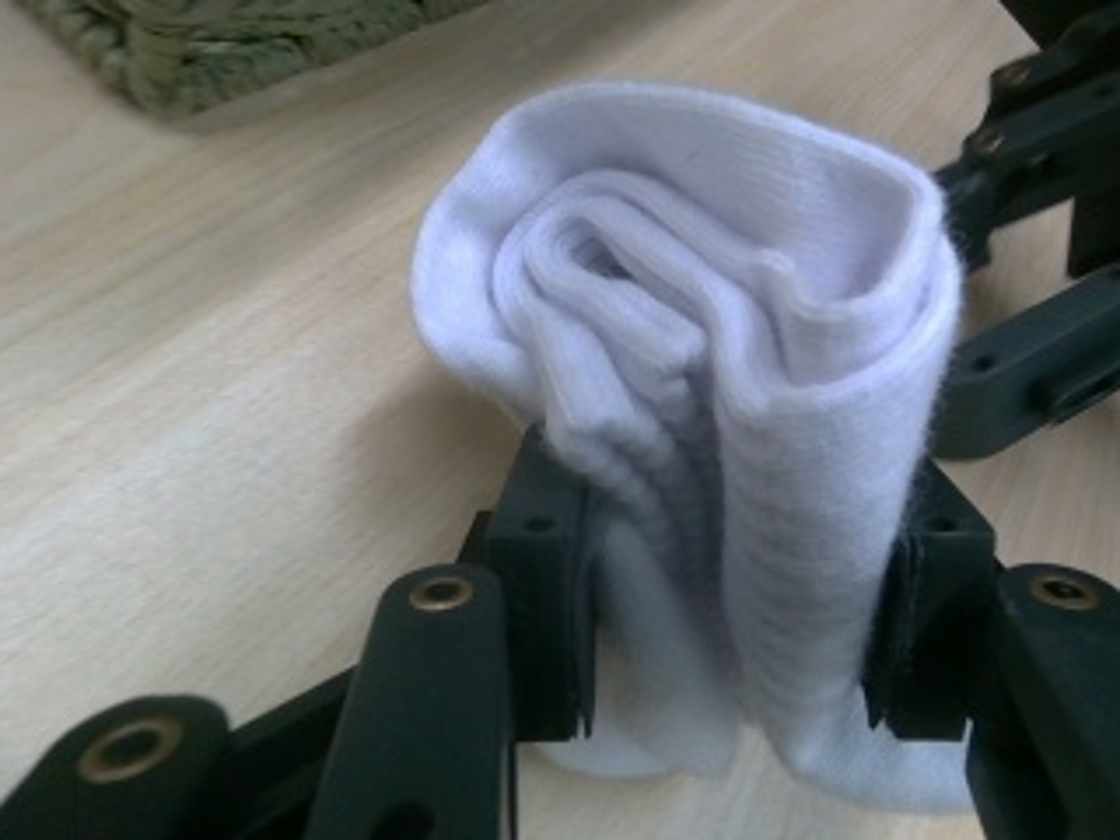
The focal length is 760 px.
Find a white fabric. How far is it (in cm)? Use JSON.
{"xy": [684, 285], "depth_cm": 7.8}
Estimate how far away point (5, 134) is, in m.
0.105
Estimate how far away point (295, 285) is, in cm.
11.9
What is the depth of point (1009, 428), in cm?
12.3
